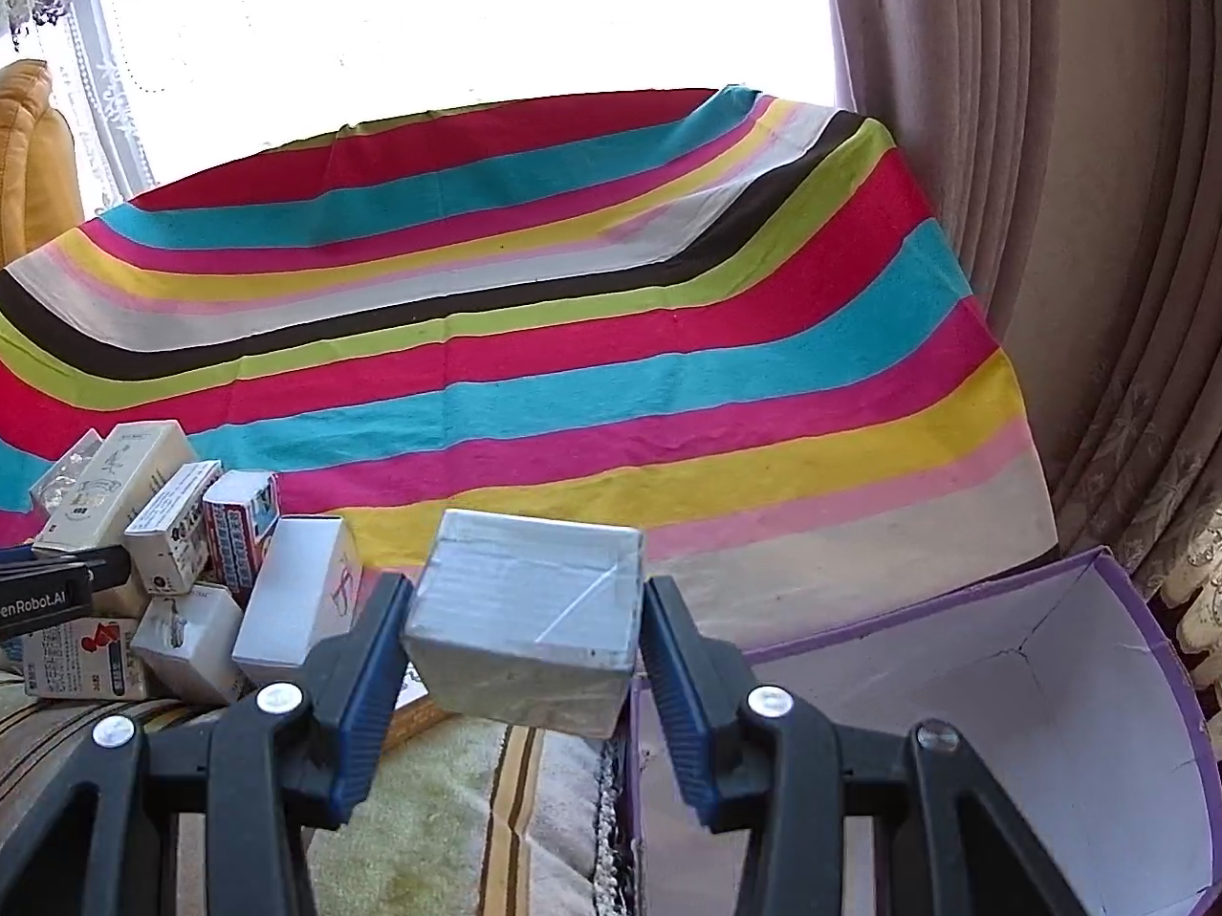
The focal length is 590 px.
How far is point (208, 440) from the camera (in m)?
0.408
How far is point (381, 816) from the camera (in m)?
0.150
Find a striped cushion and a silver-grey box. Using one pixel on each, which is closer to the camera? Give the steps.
Striped cushion: at (463, 872), depth ≈ 13.5 cm
Silver-grey box: at (530, 619), depth ≈ 10.4 cm
Compare the depths: 10.4 < 13.5
Closer to the camera: silver-grey box
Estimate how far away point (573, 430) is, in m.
0.365
